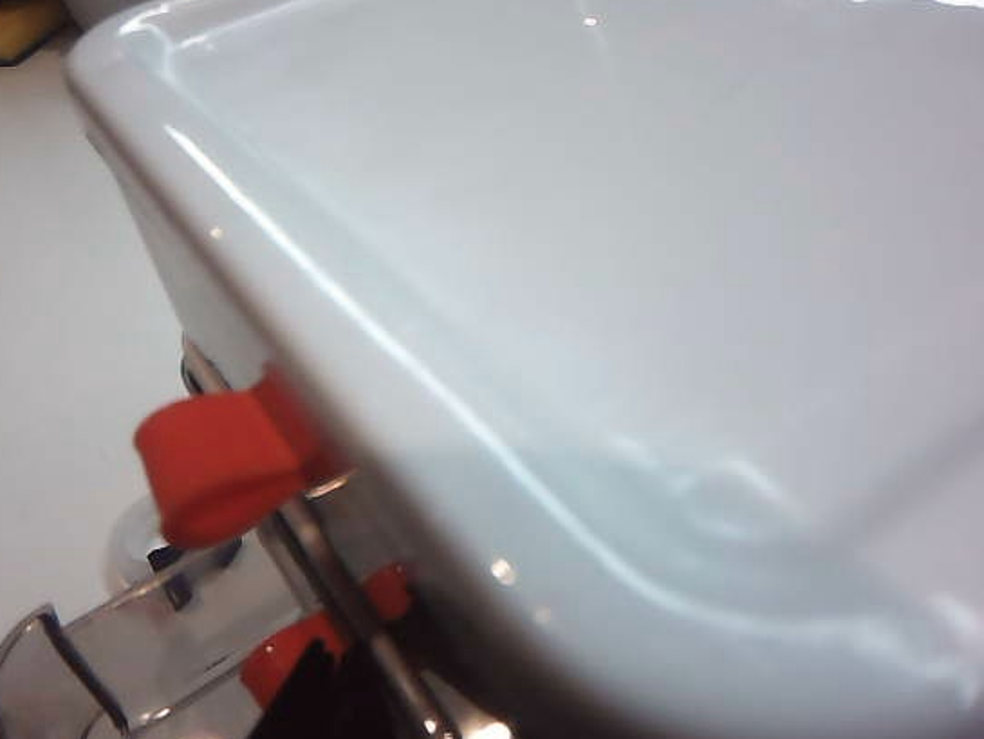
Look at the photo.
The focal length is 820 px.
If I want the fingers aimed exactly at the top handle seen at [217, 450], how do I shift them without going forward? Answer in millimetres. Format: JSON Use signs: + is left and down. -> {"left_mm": 13, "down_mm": -27}
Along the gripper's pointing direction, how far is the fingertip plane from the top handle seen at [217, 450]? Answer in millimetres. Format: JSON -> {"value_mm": 7}
